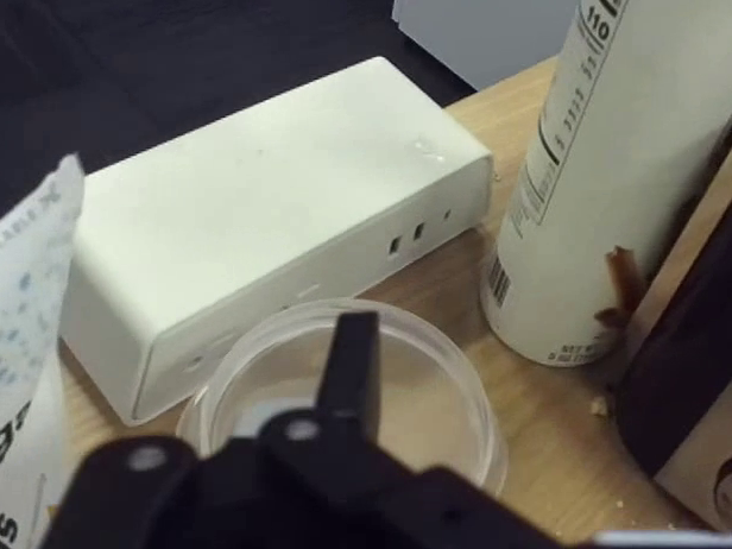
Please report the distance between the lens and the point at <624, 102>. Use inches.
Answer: The depth is 10.2in.
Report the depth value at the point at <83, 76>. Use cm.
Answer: Estimated at 169.0cm.
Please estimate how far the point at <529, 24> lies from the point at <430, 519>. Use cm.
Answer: Estimated: 157.8cm.
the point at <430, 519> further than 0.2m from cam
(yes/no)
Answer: No.
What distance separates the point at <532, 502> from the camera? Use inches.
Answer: The camera is 13.0in from the point at <532, 502>.
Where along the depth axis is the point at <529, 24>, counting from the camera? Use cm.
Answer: It's about 156.3cm away.
